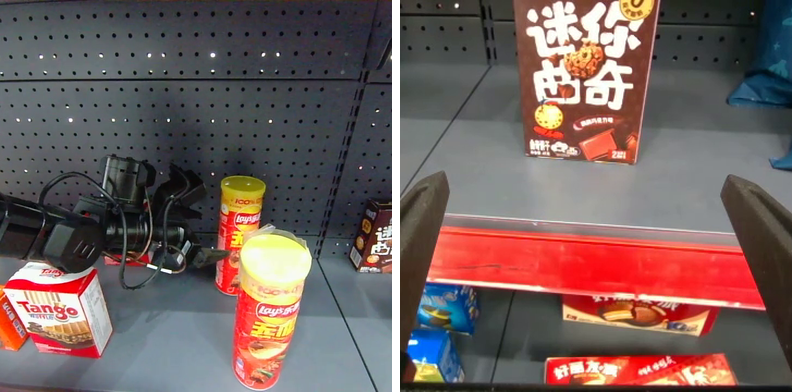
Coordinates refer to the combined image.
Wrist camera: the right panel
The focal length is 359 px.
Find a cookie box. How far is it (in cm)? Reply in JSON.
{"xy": [584, 75], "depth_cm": 25.3}
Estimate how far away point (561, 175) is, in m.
0.287
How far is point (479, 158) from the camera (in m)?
0.303
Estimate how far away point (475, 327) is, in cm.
64.1
